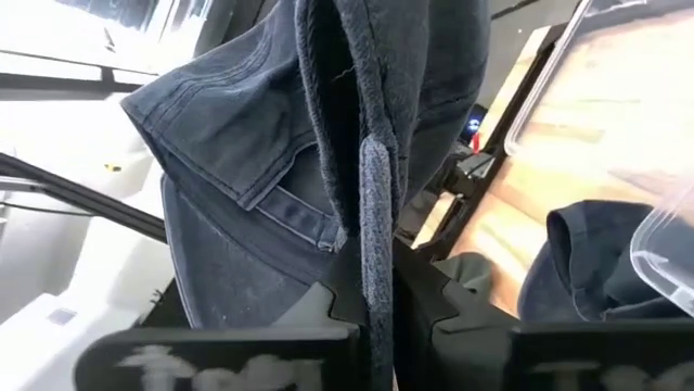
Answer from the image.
**I'm wondering how far the surface at (572, 237) is from the surface at (367, 316).**
0.44 metres

**Estimate how far the surface at (31, 264) lies from the hat at (373, 235) in the physical scene.**
4.55 metres

**Which sits in front relative to the camera, the hat at (373, 235) or the surface at (65, 125)?**
the hat at (373, 235)

**Depth-wise, which is further back, the surface at (31, 264) or the surface at (606, 280)?**
the surface at (31, 264)

**Need to know how much deeper the surface at (106, 150) is than the surface at (572, 237).**
1.84 metres

**For the log: distance between the surface at (106, 150) and the surface at (153, 273)?**
1.81 metres

**Which is at less depth: the surface at (367, 316) or the surface at (153, 273)?**
the surface at (367, 316)

